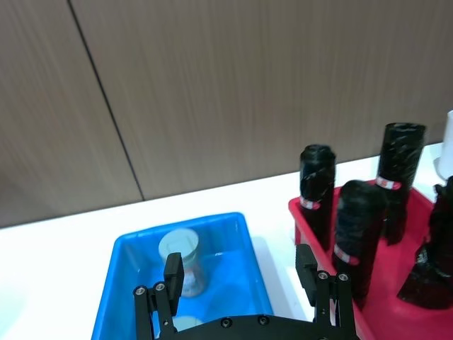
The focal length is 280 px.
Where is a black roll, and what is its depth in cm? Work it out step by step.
Pixel: (316, 157)
Endpoints: (300, 196), (332, 197)
Apparent size = sqrt((332 - 300)^2 + (197 - 196)^2) = 32 px
Real size: about 3.9 cm
Depth = focal length * real size / apparent size = 280 * 3.9 / 32 = 34.1 cm
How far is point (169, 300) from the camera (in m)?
0.16
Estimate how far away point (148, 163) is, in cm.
52.7
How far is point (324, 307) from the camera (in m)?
0.14
